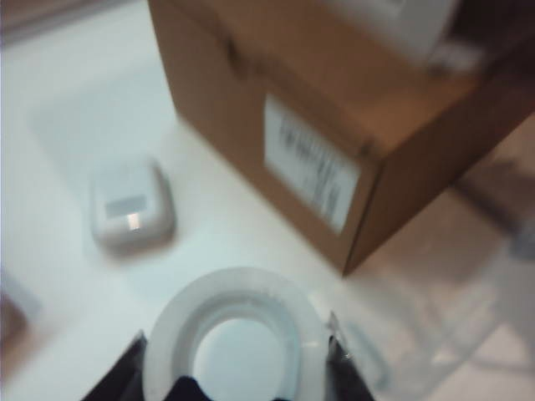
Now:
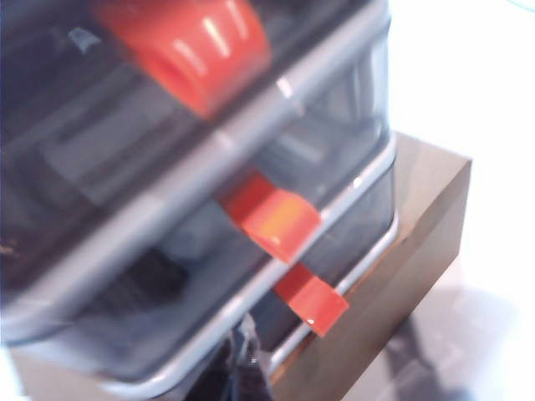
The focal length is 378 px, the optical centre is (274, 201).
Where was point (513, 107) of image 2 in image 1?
out of view
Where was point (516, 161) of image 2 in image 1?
out of view
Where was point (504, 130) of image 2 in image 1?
out of view
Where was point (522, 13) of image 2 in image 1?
out of view
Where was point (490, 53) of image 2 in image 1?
out of view
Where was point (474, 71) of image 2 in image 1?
out of view
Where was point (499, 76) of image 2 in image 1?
out of view
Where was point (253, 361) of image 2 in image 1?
on the gripper
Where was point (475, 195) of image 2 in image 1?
out of view
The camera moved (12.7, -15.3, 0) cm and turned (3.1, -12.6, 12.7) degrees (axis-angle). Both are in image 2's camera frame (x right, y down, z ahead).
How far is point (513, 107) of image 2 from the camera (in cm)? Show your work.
Same point in image 1: out of view, so can't triangulate
Depth ≈ 31.9 cm
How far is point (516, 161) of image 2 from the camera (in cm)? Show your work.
Same point in image 1: out of view, so can't triangulate
Depth ≈ 28.6 cm
